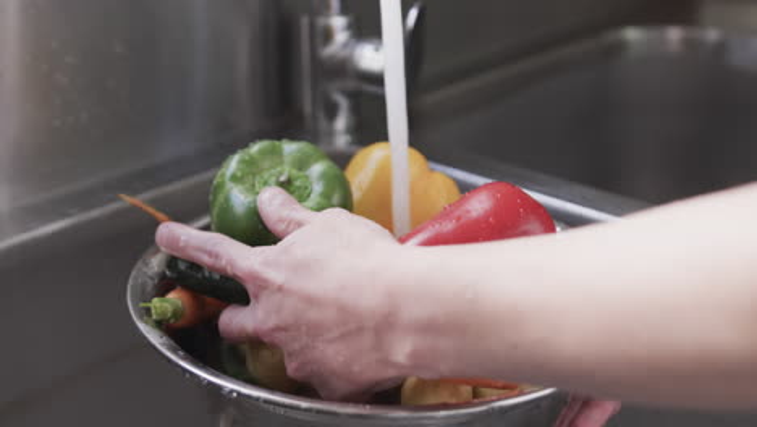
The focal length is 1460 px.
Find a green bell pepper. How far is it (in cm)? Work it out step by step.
Location: (272, 172)
Endpoints: (211, 206), (338, 167)
Size in the image = √((338 − 211)² + (206 − 167)²) = 133 px
True size ≈ 8.0 cm
Distance = focal length × true size / size in the image = 1460 × 8.0 / 133 = 87.8 cm
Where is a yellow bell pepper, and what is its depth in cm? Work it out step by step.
Location: (379, 186)
Endpoints: (345, 173), (458, 198)
Size in the image = √((458 − 345)² + (198 − 173)²) = 116 px
True size ≈ 7.5 cm
Distance = focal length × true size / size in the image = 1460 × 7.5 / 116 = 94.4 cm
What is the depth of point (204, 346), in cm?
83.9
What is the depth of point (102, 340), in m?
0.959
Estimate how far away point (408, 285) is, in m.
0.694
